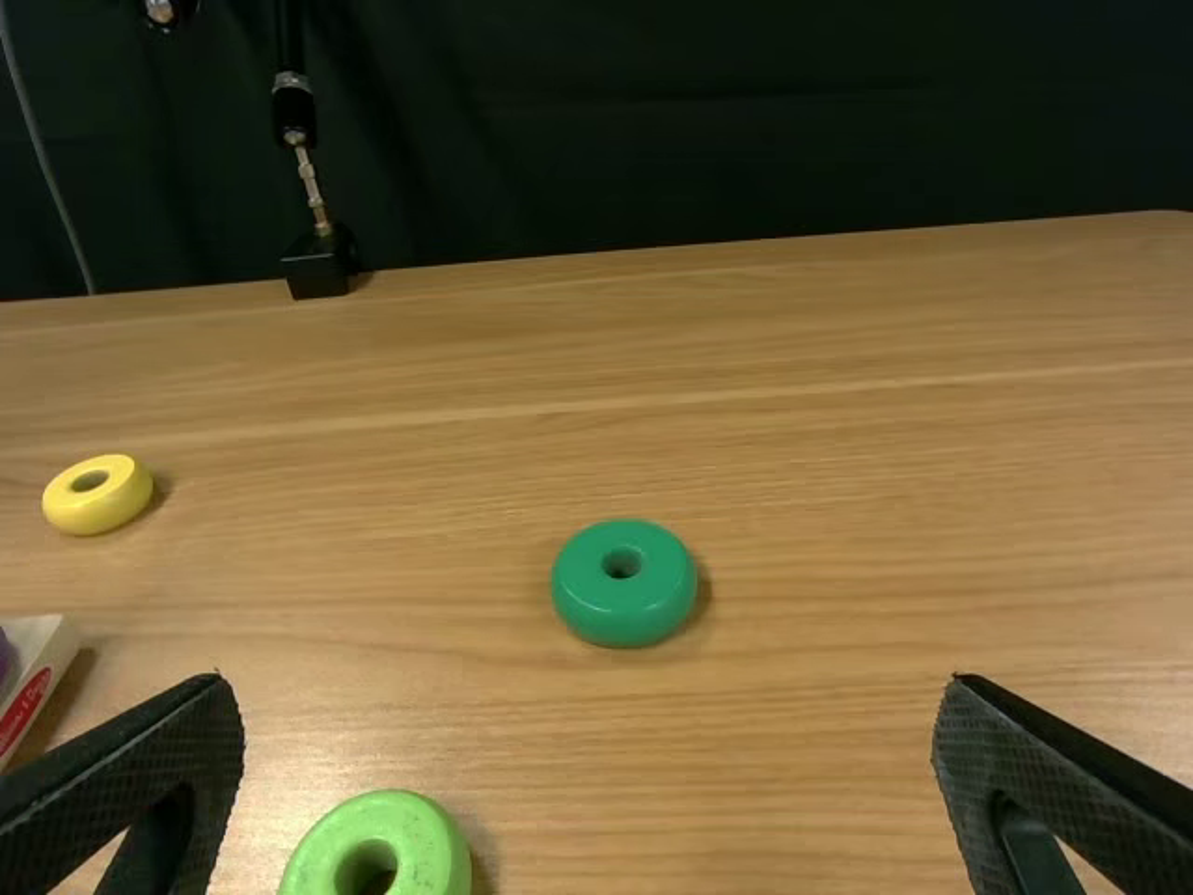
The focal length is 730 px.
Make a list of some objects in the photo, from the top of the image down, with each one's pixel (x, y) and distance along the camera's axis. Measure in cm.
yellow ring: [103, 493]; 35.7 cm
dark green ring: [616, 582]; 27.8 cm
light green ring: [431, 853]; 20.2 cm

